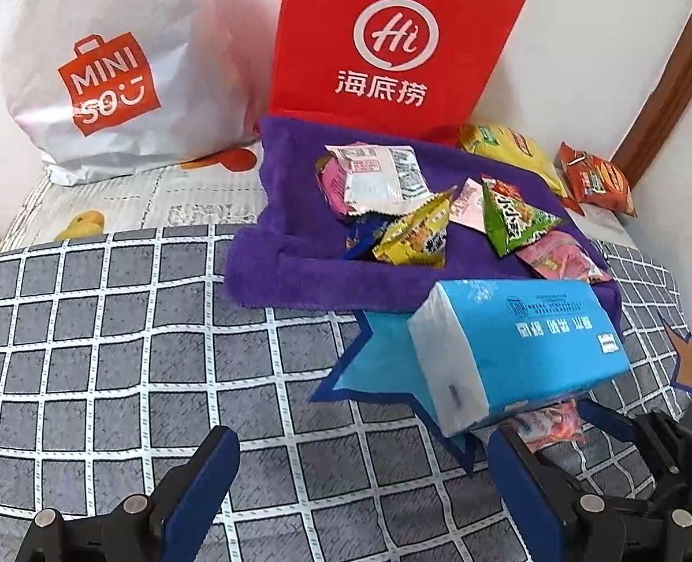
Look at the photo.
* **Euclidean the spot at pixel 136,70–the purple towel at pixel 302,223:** 0.214 m.
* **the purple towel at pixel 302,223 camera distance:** 0.264 m.
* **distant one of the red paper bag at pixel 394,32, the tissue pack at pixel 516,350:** The red paper bag.
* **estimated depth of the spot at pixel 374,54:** 0.307 m.
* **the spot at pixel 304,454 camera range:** 0.179 m.
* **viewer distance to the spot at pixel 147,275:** 0.232 m.
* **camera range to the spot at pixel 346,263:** 0.226 m.
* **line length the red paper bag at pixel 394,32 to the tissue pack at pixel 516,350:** 0.311 m.
